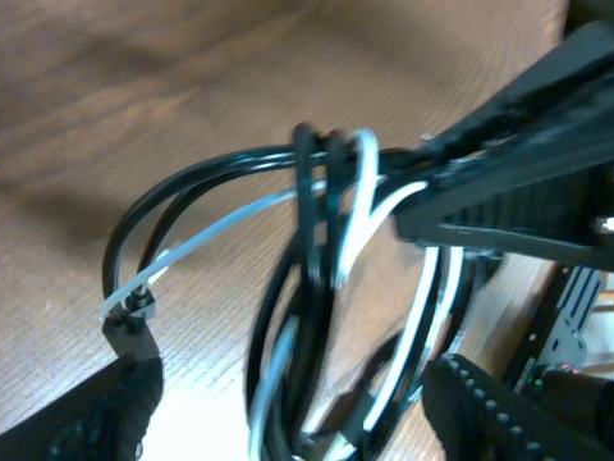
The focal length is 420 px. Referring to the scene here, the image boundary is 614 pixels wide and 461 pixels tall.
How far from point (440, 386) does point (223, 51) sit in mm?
277

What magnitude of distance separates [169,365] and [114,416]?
19.0 centimetres

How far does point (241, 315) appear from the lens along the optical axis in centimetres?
28.4

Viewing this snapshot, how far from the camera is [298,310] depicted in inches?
3.87

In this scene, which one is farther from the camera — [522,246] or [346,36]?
[346,36]

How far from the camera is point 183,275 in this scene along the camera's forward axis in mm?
266

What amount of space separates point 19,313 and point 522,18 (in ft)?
2.052

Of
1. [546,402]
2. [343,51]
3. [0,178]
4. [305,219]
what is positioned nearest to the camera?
[305,219]

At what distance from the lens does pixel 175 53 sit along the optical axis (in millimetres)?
280

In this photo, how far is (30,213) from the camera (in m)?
0.223

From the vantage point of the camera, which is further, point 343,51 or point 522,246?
point 343,51

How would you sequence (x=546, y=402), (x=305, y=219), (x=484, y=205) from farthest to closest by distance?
1. (x=546, y=402)
2. (x=484, y=205)
3. (x=305, y=219)

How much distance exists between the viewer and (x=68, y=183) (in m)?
0.235

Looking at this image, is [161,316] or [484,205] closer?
[484,205]

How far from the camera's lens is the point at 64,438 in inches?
2.44

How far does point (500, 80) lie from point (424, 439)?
1.321ft

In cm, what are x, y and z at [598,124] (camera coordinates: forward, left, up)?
(10.7, -7.4, 2.7)

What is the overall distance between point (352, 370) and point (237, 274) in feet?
0.407

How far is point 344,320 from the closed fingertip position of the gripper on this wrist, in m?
0.242

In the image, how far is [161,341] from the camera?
254 millimetres

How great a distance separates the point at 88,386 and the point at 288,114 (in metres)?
0.278

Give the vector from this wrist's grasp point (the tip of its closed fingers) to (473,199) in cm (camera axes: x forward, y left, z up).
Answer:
(2.7, -5.2, 4.3)

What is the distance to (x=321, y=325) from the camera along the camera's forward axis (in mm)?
99

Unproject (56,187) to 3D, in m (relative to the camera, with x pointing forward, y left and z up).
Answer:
(0.232, 0.143, 0.025)

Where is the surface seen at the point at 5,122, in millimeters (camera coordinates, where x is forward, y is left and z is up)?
(222, 166, 60)

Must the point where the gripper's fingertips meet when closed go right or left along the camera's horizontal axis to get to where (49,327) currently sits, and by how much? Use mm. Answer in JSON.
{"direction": "left", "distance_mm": 138}

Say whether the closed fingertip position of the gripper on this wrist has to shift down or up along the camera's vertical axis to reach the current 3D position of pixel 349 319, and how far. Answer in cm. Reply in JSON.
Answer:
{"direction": "down", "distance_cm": 3.7}
